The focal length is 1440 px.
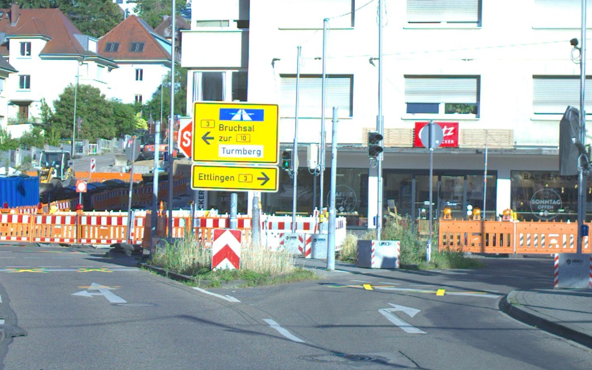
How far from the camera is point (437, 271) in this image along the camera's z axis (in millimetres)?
31300

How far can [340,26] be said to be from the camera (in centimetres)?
4866

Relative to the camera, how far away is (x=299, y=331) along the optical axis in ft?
57.1

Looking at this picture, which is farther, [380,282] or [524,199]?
[524,199]

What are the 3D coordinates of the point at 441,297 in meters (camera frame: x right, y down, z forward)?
(2.40, 1.83, 23.81)

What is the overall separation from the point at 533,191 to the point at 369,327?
114ft

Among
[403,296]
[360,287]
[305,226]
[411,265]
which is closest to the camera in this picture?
[403,296]

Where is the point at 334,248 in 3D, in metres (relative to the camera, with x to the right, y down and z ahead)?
(0.99, 1.59, 36.37)

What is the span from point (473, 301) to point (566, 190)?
25336 millimetres

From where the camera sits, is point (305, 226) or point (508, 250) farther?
point (305, 226)

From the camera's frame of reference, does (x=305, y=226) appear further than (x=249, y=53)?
No

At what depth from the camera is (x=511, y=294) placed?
2512cm

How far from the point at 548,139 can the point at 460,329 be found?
30.0 metres

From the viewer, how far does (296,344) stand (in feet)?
51.0

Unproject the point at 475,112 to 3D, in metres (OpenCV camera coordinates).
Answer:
(5.93, -2.39, 48.05)

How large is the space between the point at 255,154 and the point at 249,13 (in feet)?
73.7

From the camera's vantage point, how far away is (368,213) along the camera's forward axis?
160 ft

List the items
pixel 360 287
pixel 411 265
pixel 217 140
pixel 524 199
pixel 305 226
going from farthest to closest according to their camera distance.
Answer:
pixel 524 199, pixel 305 226, pixel 411 265, pixel 217 140, pixel 360 287

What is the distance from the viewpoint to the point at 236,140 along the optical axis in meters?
28.3

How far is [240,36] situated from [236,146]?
22.0m

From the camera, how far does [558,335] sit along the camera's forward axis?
17.4 metres

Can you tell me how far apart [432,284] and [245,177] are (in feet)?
13.9

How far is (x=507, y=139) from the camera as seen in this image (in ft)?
152
